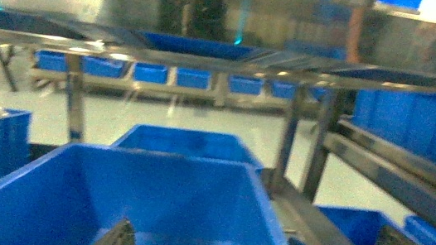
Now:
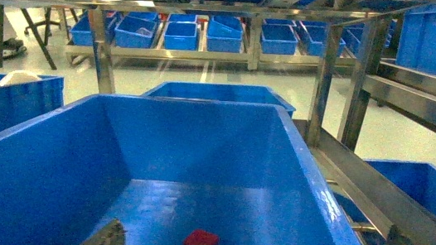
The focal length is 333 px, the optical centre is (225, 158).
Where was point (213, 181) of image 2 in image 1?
[182, 233]
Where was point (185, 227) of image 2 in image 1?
out of view
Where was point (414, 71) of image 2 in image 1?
[368, 134]
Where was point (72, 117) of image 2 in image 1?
[47, 170]
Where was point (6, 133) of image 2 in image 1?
out of view
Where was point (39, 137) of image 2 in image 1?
[14, 195]
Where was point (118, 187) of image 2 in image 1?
[86, 237]
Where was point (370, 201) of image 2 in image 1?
out of view
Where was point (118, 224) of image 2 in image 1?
on the gripper
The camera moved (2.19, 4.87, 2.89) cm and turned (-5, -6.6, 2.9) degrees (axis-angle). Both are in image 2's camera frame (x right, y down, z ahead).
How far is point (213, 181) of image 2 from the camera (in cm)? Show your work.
Same point in image 1: (182, 233)
Lens distortion: small
Corrected for the turn = (182, 233) rotated by (5, 6.6, -2.9) degrees = (224, 204)
Disparity in y = 204 − 181 = 23 px
Pixels from centre = 204 − 158 = 46 px
Depth = (focal length × move down − pixels from centre × move ahead) ÷ disparity = (333 × 4.87 − 46 × 2.89) ÷ 23 = (1621.71 − 132.94) ÷ 23 = 1488.77 ÷ 23 = 64.7 cm
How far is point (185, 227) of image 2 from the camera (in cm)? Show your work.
Same point in image 1: out of view, so can't triangulate
Depth ≈ 52.5 cm
